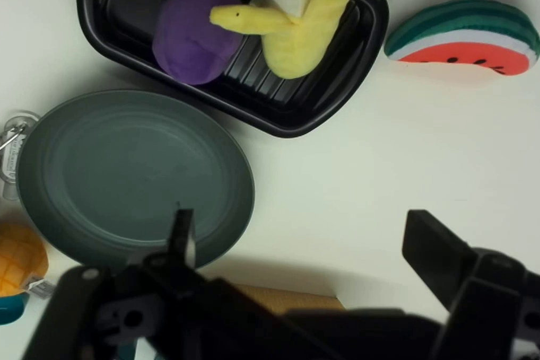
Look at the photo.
If the camera pans steadily, which direction, right or left, keeps the plate near <130, 158> in view the longest?
[1] right [2] left
-> 2
In a list sorted by increasing x-coordinate, would an object exactly at the image centre come before or after the plush watermelon slice near <467, 31>?
[1] before [2] after
-> 1
